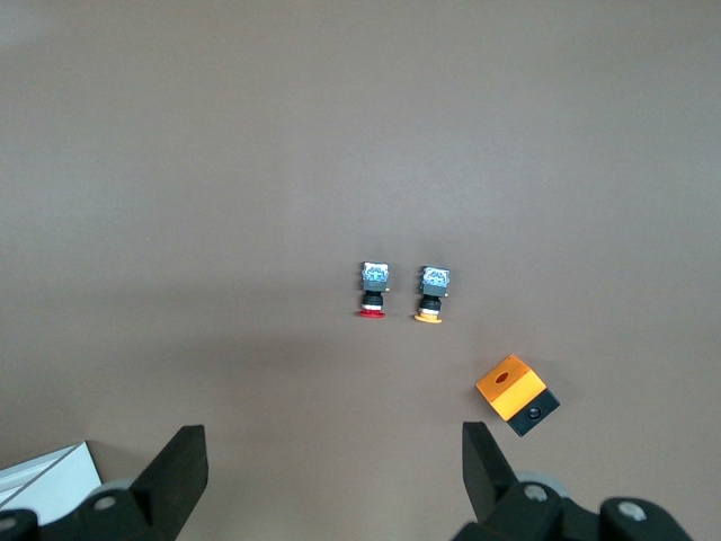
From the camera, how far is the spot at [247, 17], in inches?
The spot at [247, 17] sits about 23.0 in away.
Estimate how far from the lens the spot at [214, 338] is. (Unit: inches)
That's 25.0 in.
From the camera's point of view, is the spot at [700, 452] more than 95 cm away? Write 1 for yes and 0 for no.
0
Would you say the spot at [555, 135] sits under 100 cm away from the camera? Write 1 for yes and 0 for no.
1
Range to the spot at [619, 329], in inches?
Looks like 25.3 in.
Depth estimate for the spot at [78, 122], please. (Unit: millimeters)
It's roughly 598 mm from the lens.
